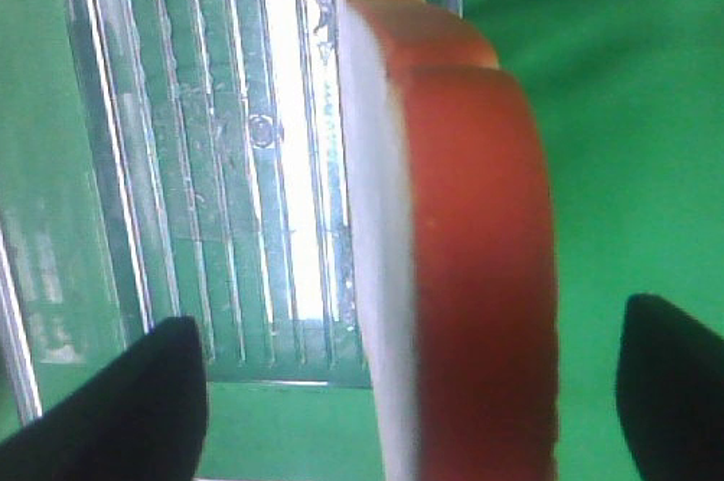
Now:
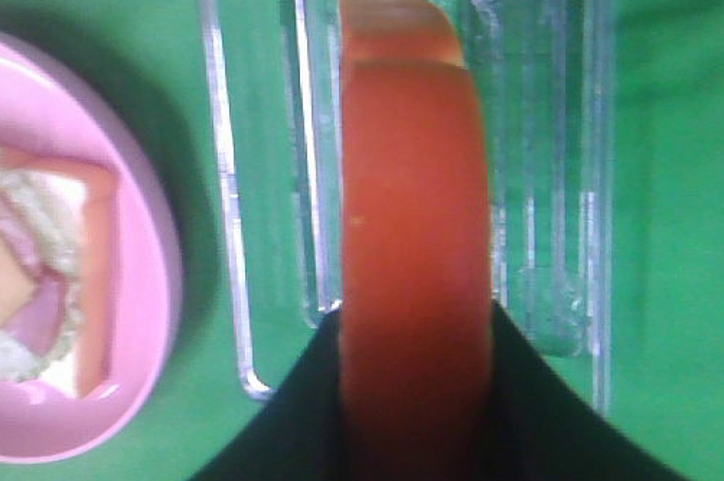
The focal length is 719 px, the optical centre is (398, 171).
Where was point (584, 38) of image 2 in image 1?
hidden
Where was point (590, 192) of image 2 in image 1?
hidden
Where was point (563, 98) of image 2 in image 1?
hidden
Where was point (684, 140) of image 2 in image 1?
[563, 145]
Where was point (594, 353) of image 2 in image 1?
hidden
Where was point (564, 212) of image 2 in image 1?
hidden
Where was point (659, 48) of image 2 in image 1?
[531, 38]
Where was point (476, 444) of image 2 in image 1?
on the gripper
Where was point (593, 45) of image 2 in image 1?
hidden
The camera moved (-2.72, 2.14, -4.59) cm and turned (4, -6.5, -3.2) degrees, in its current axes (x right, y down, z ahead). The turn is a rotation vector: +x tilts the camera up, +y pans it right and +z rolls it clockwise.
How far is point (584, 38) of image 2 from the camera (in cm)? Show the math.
Same point in image 1: hidden, so can't triangulate
Depth by eye ≈ 25.7 cm
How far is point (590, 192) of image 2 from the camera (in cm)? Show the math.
Same point in image 1: hidden, so can't triangulate
Depth by eye ≈ 26.9 cm
